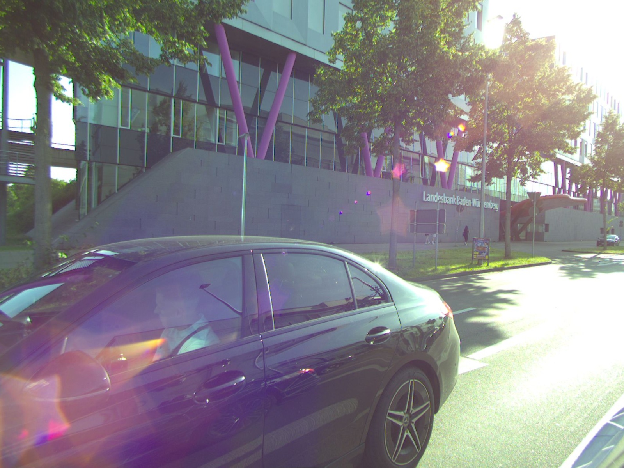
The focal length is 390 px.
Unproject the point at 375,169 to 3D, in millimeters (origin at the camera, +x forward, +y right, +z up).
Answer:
(30013, 4932, 4844)

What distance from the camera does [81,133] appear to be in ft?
61.6

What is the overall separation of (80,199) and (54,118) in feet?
48.2

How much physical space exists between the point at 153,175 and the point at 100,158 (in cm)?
319

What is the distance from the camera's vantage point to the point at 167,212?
1918cm

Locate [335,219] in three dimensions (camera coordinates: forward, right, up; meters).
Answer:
(26.78, 1.64, 0.95)

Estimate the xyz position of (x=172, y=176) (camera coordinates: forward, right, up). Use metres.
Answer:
(19.30, -6.99, 2.76)

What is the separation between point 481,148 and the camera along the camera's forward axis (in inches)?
798

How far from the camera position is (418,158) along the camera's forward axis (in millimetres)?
35463

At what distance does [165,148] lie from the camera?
21232 mm

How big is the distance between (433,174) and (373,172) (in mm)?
10327

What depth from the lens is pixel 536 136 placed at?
17.5 metres

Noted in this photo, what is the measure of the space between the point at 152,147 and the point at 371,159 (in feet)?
66.7

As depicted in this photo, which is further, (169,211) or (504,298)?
(169,211)

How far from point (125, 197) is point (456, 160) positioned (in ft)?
99.5

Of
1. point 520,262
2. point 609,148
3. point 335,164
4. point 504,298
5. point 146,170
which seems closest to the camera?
point 504,298

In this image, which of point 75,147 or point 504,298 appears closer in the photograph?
point 504,298

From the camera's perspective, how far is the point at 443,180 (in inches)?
1434

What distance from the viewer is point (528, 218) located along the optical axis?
53.5 metres

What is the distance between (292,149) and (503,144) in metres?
13.0

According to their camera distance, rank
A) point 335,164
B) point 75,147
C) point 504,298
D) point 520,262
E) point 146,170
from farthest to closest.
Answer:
1. point 335,164
2. point 146,170
3. point 75,147
4. point 520,262
5. point 504,298

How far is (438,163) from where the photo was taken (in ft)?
123

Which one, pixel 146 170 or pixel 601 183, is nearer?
pixel 146 170
